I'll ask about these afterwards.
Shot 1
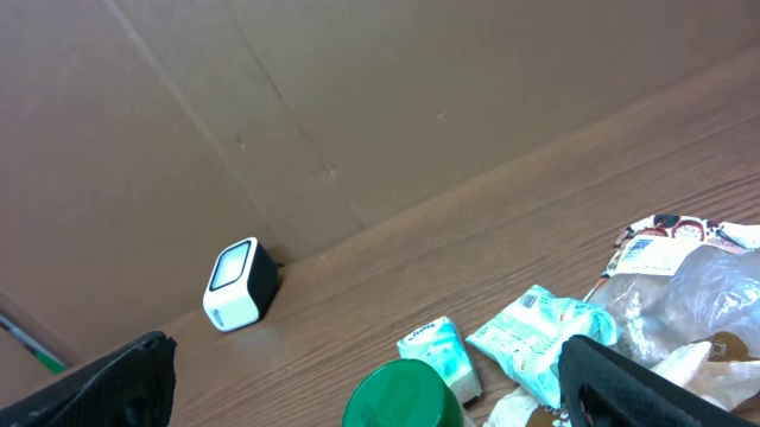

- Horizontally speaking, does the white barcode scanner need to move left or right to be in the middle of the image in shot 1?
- right
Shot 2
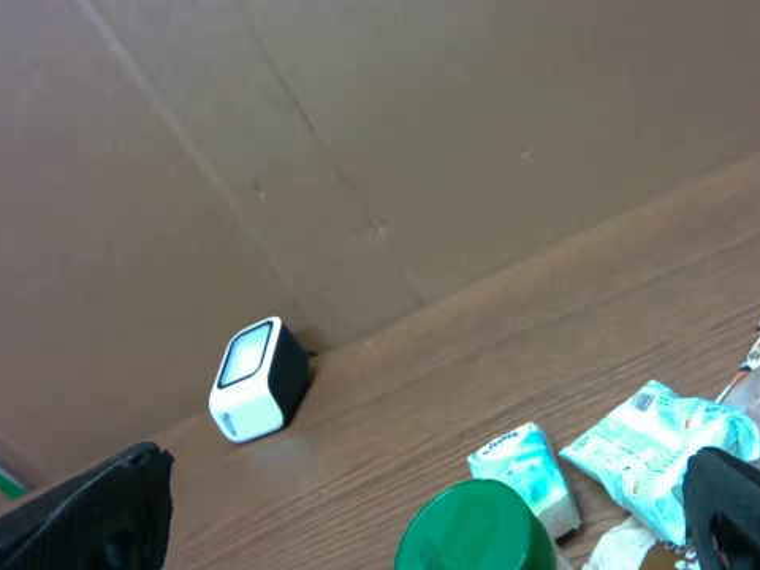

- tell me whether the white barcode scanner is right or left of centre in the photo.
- left
